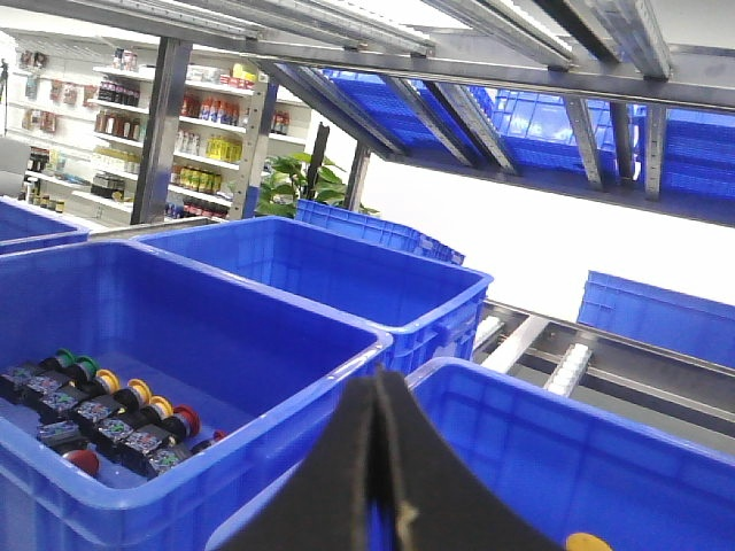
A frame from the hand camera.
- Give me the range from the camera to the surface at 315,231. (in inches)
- The camera is separated from the surface at 315,231 by 38.3 in.
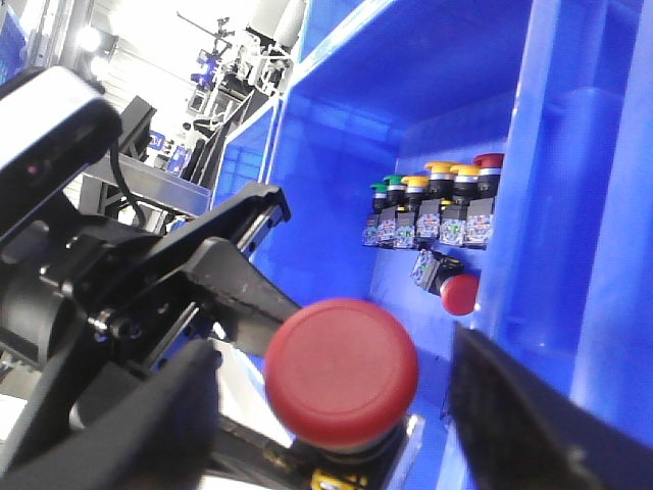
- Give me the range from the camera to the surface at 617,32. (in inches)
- The camera is separated from the surface at 617,32 by 8.3 in.
